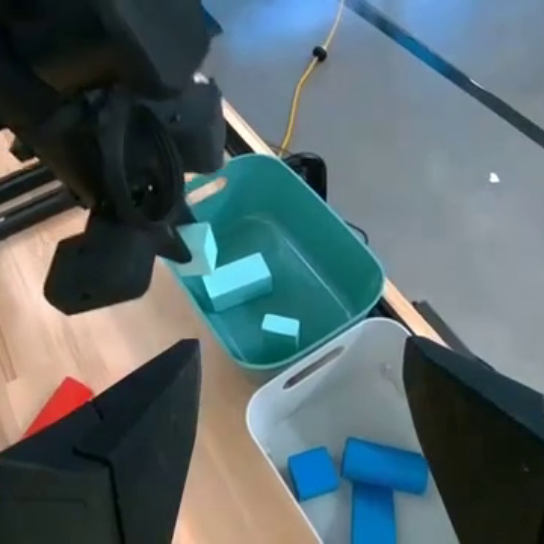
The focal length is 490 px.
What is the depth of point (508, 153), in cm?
174.4
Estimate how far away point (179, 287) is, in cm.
49.3
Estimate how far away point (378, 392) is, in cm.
42.0
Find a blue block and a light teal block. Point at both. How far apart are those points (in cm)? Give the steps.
Blue block: pixel (381, 466), depth ~ 36.5 cm
Light teal block: pixel (241, 280), depth ~ 45.3 cm
Offset in the image plane ~ 17.6 cm
Depth offset = 45.3 - 36.5 = 8.8 cm
Total distance = sqrt(offset in the image plane**2 + depth offset**2) = sqrt(17.6**2 + 8.8**2) = 19.7 cm
